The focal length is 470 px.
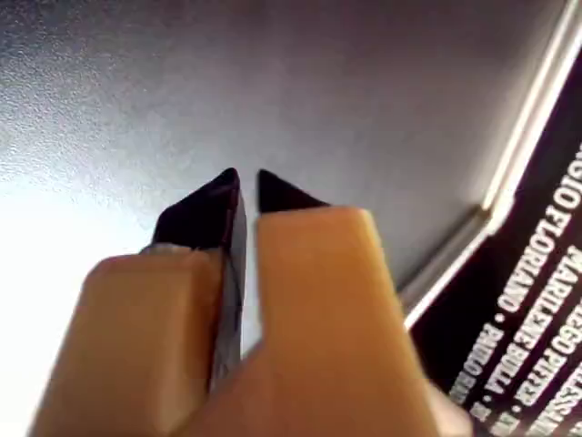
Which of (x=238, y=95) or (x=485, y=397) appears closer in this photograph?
(x=238, y=95)

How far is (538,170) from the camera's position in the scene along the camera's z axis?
0.582 m

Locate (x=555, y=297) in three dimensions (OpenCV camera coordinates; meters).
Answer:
(0.361, 0.085, 0.642)

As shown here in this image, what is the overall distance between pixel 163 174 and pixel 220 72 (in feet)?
0.186

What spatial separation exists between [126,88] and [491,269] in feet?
2.046

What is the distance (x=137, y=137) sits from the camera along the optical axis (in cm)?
21.1

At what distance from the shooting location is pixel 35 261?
0.212 m

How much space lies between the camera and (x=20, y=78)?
6.66 inches

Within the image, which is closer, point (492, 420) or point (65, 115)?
point (65, 115)

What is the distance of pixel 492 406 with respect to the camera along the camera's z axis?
809 mm

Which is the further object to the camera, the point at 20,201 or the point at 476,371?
the point at 476,371

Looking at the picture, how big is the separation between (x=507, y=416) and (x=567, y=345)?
0.206 meters

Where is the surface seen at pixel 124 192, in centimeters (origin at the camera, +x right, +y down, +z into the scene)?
(-8.3, -2.1, 22.2)

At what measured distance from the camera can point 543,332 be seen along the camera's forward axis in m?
0.679

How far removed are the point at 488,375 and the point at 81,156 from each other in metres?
0.769

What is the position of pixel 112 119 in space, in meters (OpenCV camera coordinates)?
(-0.079, -0.050, 0.199)

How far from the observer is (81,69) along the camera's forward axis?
0.593ft

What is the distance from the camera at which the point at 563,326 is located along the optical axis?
65.3 centimetres

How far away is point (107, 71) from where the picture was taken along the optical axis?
187 mm

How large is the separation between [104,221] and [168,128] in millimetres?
55

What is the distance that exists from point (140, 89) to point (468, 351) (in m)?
0.742
